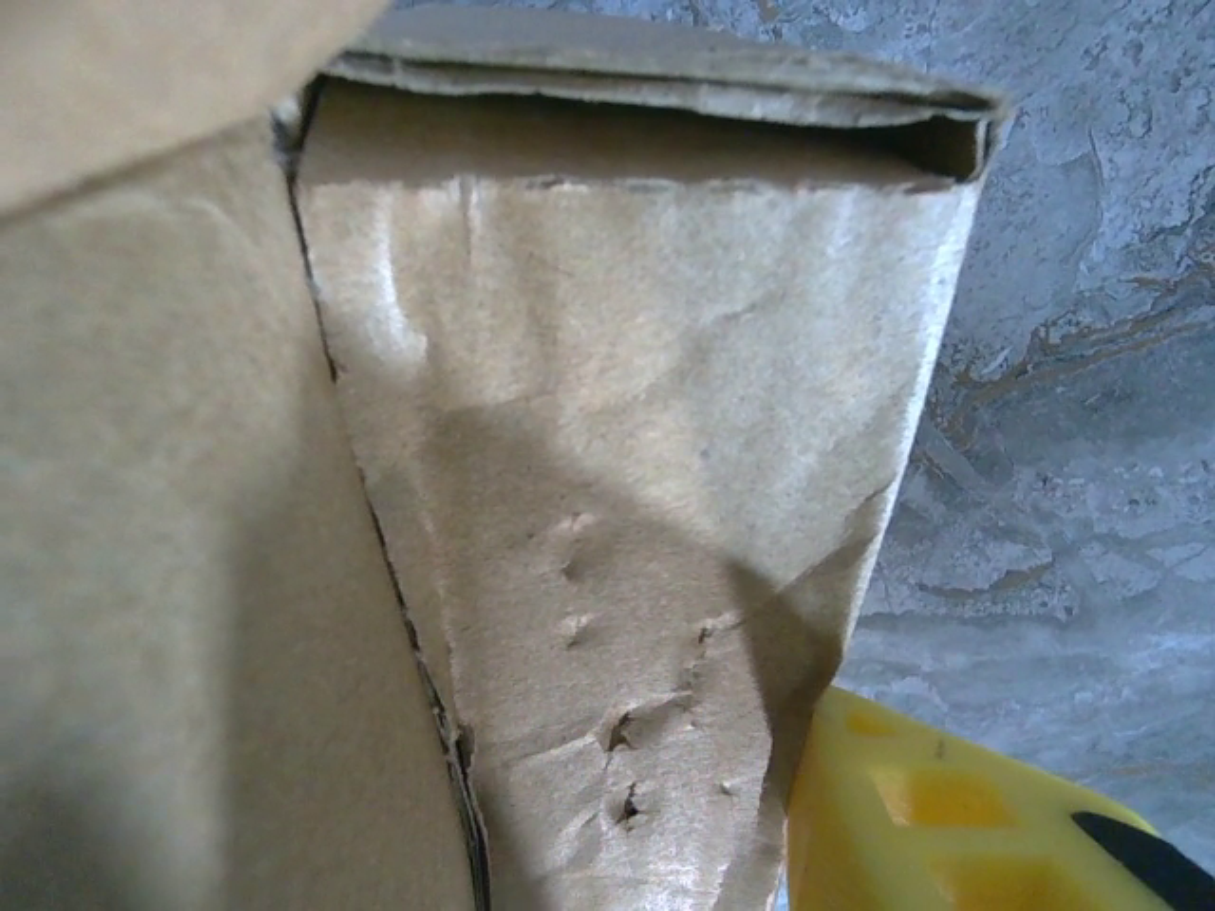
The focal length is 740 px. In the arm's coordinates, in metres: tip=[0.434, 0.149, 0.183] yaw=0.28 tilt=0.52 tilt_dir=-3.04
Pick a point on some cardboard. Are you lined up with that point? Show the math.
Cardboard: at (635, 266)
Spot straight below the gripper: (618, 736)
Gap right in the image ≈ 0.011 m
Gap up in the image ≈ 0.059 m
Image right, in the arm's axes = (cos(yaw), sin(yaw)) = (cos(0.28), sin(0.28)) = (0.961, 0.276)
Image up, in the arm's axes = (-sin(yaw), cos(yaw)) = (-0.276, 0.961)
Move = gap right · image right + gap up · image up = 0.011 · (0.961, 0.276) + 0.059 · (-0.276, 0.961) = (-0.006, 0.060) m
New position = tip + move = (0.434, 0.149) + (-0.006, 0.060) = (0.428, 0.209) m
Length of the move = √((-0.006)² + 0.060²) = 0.060 m
Lined up (within 0.02 m)? 0.060 ≥ 0.02, so no
